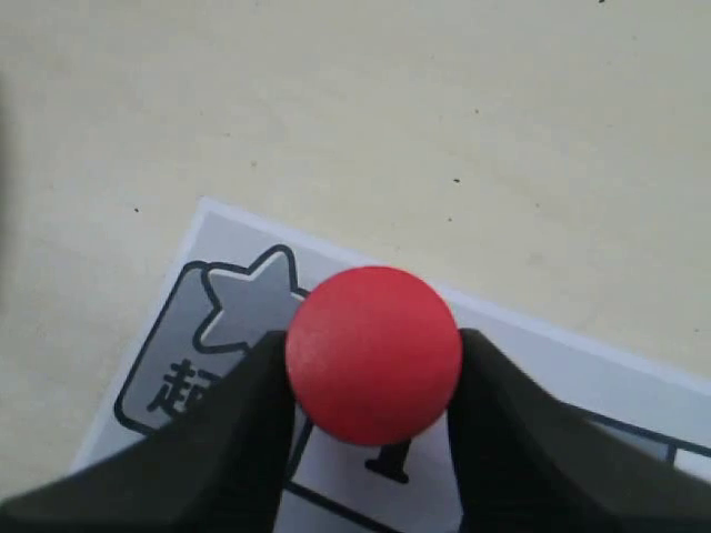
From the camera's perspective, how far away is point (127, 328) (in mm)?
160

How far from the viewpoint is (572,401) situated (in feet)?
0.495

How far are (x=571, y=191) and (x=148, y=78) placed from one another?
5.58 inches

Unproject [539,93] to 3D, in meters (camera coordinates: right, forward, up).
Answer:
(0.060, 0.179, 0.049)

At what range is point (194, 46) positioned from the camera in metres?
0.187

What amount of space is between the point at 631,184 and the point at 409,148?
68 mm

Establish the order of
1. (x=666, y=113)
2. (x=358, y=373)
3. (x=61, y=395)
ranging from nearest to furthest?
1. (x=358, y=373)
2. (x=61, y=395)
3. (x=666, y=113)

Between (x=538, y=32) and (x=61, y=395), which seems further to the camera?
(x=538, y=32)

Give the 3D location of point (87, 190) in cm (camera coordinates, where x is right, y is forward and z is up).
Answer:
(-8.3, 17.3, 1.7)

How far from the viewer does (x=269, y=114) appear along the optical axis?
179mm

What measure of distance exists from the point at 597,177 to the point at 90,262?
0.156 m

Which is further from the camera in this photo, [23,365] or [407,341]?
[23,365]

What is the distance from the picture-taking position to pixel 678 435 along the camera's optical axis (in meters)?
0.148

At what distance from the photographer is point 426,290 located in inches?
4.23

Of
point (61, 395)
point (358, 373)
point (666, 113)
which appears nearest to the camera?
point (358, 373)

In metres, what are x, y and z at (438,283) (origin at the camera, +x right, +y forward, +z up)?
(0.025, 0.161, -0.012)

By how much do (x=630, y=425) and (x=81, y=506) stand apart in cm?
14.1

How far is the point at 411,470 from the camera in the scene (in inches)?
5.82

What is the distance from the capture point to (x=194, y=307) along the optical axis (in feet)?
0.530

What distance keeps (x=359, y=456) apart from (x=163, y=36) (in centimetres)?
15.0

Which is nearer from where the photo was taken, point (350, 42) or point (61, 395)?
point (61, 395)

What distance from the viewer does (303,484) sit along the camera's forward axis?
0.484 ft
